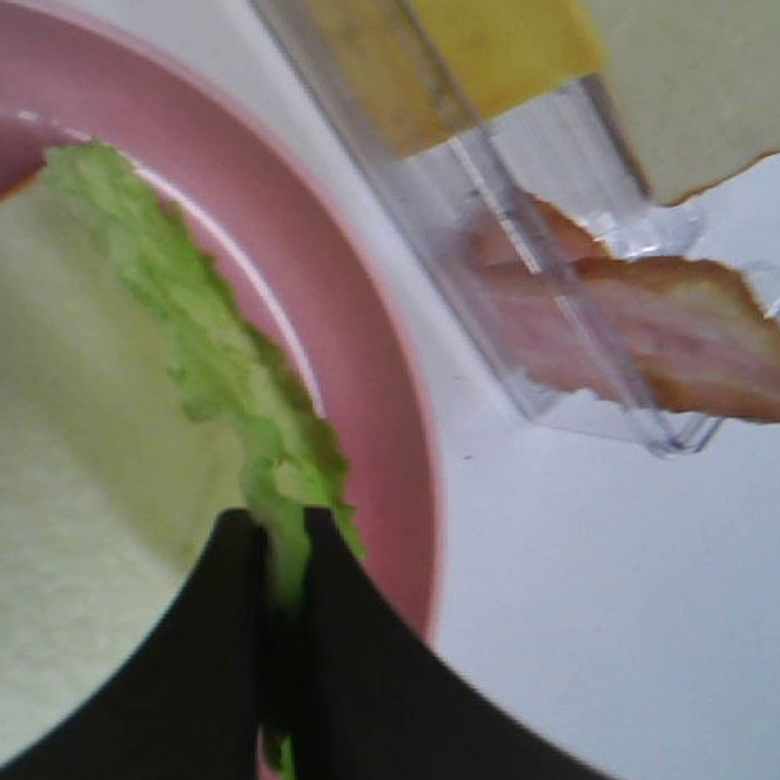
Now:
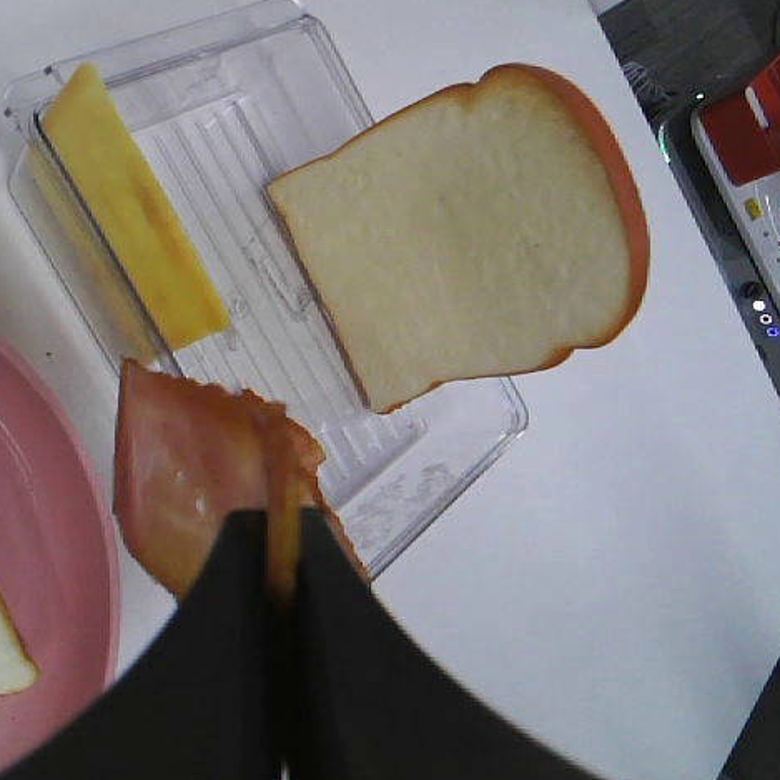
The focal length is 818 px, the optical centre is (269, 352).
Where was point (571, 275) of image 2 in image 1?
out of view
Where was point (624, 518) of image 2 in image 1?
out of view
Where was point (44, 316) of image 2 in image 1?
[270, 105]
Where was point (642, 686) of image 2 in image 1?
out of view
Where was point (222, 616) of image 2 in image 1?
on the gripper
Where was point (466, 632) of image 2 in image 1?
[757, 463]
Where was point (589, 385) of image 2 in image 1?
out of view
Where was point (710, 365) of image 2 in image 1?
out of view
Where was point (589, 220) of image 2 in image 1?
out of view
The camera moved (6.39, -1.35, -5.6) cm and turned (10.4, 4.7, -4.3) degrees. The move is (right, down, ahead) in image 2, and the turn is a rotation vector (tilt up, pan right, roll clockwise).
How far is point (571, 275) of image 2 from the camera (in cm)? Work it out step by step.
Same point in image 1: out of view, so can't triangulate
Depth ≈ 26.6 cm
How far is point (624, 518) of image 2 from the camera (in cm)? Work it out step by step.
Same point in image 1: out of view, so can't triangulate
Depth ≈ 44.2 cm
